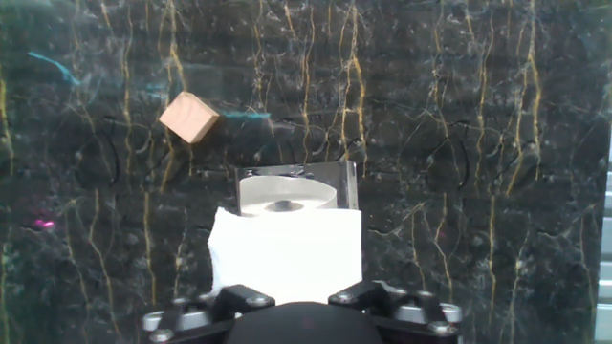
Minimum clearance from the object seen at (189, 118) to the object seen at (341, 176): 4 centimetres
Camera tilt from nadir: 7°
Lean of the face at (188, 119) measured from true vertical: 87°
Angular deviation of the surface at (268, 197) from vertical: 86°
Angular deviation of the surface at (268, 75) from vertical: 90°
